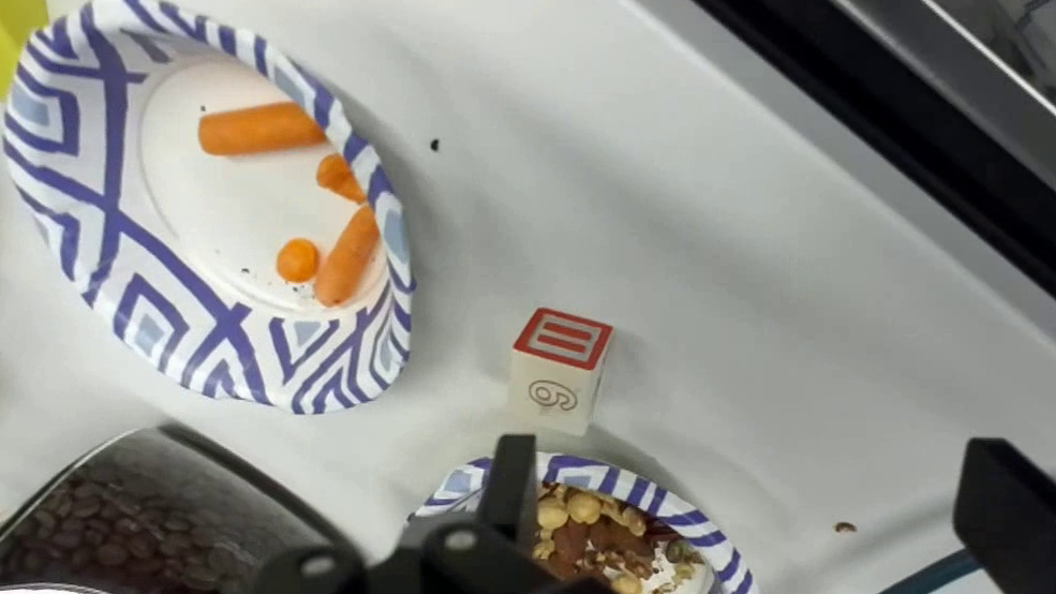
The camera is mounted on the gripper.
viewer distance to the carrot plate at pixel <217, 222> = 12.0 in
the block real width = 1.3 in
depth to the nut plate at pixel <704, 544> = 11.2 in
